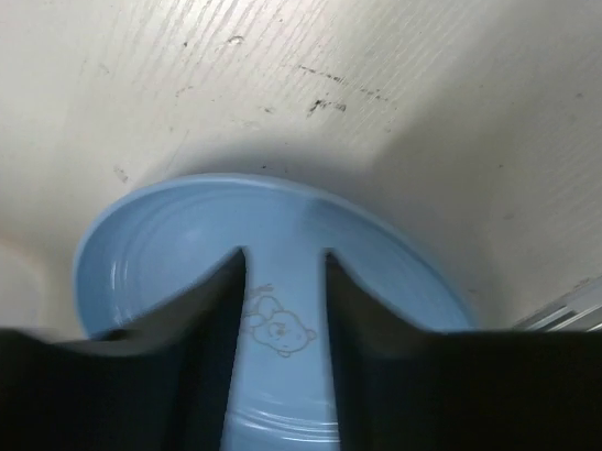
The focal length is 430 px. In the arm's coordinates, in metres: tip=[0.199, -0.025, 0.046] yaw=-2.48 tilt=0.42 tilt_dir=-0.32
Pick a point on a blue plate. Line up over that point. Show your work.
Blue plate: at (160, 239)
Where the gripper would land: (308, 207)
Gap right in the picture: about -0.071 m
Gap up in the picture: about -0.027 m
Picture right, in the arm's axes = (cos(yaw), sin(yaw)) = (cos(-2.48), sin(-2.48)) = (-0.789, -0.614)
Picture up, in the arm's axes = (-sin(yaw), cos(yaw)) = (0.614, -0.789)
Move = gap right * picture right + gap up * picture up = -0.071 * (-0.789, -0.614) + (-0.027) * (0.614, -0.789) = (0.039, 0.065) m
Goal = tip + move = (0.199, -0.025) + (0.039, 0.065) = (0.238, 0.040) m
Distance to move = sqrt(0.039^2 + 0.065^2) = 0.076 m
Already lined up (within 0.02 m)? 0.076 >= 0.02, so no
